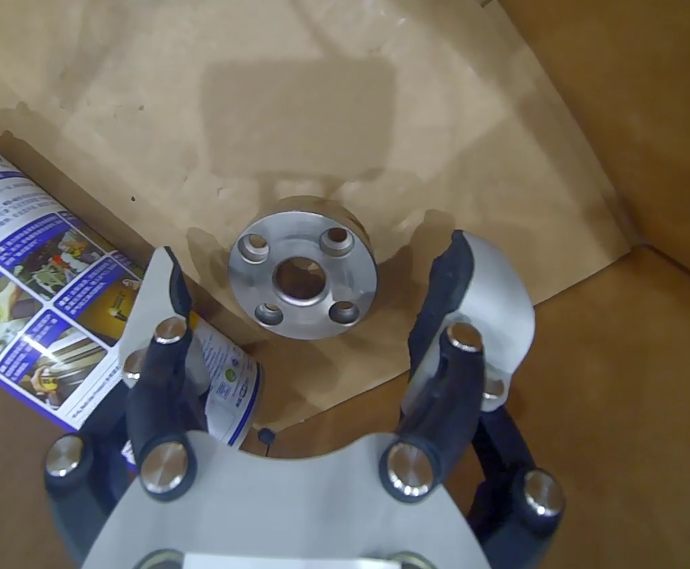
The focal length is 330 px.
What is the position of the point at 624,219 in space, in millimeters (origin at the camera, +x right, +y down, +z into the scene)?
(105, -24, 127)

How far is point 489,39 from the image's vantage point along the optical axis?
9.5 cm

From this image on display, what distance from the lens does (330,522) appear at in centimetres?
5.7

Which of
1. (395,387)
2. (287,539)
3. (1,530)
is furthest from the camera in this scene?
(395,387)

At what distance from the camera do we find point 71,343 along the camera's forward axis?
9.4 centimetres

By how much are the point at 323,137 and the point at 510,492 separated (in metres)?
0.112

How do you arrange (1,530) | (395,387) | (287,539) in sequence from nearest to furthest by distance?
(287,539)
(1,530)
(395,387)

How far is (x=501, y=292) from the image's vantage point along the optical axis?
8.9 cm

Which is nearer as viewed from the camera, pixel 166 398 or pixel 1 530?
pixel 166 398

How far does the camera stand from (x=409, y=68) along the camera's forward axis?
0.100 metres

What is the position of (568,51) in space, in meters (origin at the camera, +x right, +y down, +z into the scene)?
(0.060, -0.062, 0.082)

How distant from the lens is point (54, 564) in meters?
0.102

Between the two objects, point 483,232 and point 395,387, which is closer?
point 483,232

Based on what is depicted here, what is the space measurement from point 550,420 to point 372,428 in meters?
0.079

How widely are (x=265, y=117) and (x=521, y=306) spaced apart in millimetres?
100

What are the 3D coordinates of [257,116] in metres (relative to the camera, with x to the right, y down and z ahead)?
(-0.032, -0.060, 0.107)

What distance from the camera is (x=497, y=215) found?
0.418ft

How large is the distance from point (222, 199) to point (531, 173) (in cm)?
11.7

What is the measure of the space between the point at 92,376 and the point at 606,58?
6.69 inches

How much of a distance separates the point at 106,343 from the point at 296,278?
6.9 cm

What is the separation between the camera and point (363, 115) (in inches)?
4.23

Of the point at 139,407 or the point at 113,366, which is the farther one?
the point at 113,366

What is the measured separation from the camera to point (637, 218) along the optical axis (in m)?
0.122
